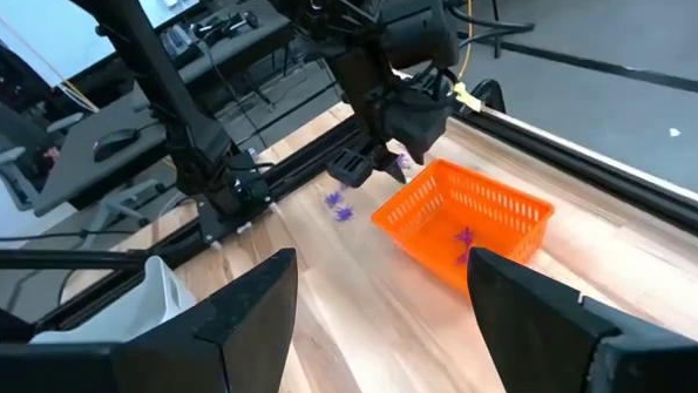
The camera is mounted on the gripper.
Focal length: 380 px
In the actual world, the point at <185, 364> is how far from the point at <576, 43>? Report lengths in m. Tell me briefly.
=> Roughly 2.522 m in a straight line.
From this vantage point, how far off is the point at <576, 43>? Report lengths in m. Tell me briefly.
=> Roughly 2.052 m.
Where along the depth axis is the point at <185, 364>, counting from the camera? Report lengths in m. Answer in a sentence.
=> It's roughly 0.048 m from the lens.
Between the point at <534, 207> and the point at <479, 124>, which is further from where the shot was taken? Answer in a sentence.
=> That would be the point at <479, 124>.
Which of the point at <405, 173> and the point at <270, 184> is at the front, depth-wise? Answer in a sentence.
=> That's the point at <405, 173>.
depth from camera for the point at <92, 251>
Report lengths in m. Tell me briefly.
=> About 0.553 m.
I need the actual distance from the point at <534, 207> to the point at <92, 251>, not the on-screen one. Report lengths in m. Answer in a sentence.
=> I'd say 0.589 m.
